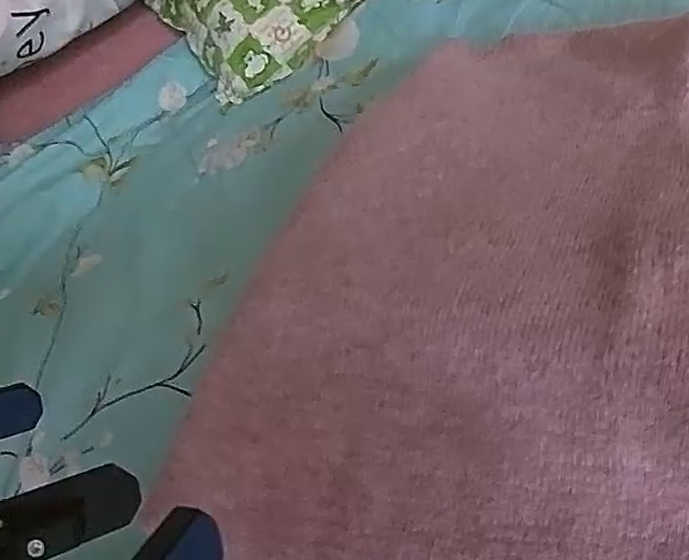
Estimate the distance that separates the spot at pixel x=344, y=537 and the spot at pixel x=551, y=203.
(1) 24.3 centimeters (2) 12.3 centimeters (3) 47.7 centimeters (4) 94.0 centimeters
(2)
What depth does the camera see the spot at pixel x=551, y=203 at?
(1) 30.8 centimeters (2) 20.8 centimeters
(2)
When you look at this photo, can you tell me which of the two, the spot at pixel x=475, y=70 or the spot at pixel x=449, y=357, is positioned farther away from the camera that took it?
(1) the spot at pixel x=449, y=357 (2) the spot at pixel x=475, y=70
(2)
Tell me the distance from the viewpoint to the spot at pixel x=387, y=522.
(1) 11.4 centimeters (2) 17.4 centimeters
(2)
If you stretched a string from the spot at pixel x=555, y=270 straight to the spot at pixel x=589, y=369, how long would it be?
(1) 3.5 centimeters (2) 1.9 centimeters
(1)
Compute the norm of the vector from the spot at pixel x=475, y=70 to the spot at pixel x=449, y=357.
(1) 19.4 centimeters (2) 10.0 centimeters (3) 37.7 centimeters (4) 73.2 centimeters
(1)
